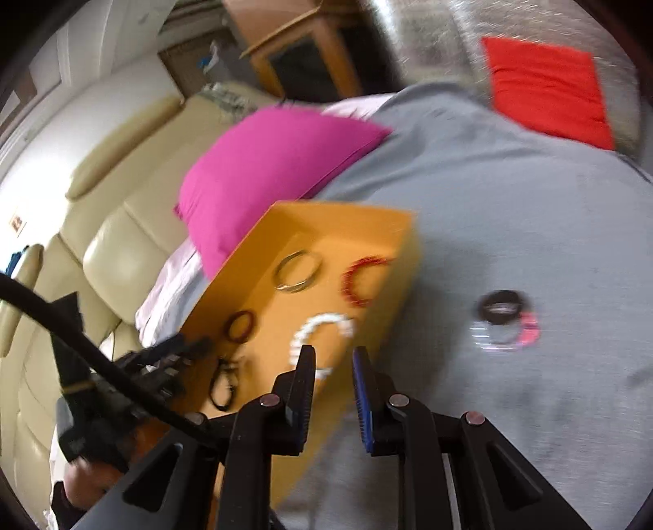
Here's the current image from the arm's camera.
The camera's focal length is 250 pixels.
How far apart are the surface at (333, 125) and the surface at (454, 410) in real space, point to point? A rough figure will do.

About 0.43 m

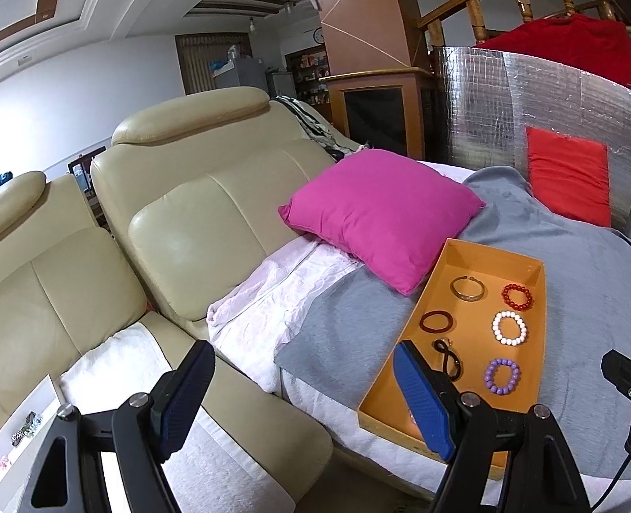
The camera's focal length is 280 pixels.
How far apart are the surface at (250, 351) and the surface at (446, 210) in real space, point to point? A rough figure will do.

About 0.48 m

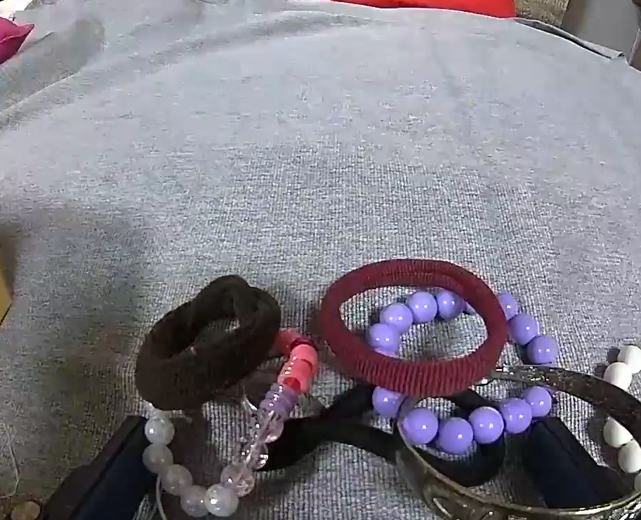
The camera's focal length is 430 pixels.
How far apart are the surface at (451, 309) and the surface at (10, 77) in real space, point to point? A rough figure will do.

About 0.35 m

